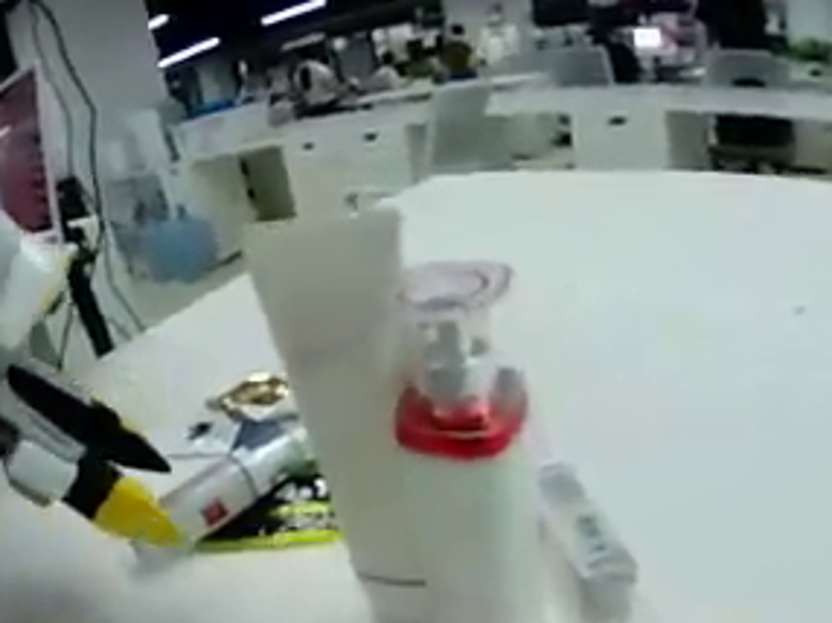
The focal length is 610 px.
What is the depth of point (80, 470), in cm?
27.4
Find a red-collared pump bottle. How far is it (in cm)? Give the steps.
Pixel: (458, 490)
Endpoints: (407, 493), (534, 483)
Size in the image = sqrt((534 - 407)^2 + (493 - 483)^2) = 127 px
Actual size ≈ 4.2 cm
Depth = focal length * actual size / size in the image = 610 * 4.2 / 127 = 20.2 cm
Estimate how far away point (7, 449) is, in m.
0.26
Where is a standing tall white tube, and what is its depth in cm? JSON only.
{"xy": [338, 394], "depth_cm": 21.8}
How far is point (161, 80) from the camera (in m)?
4.44
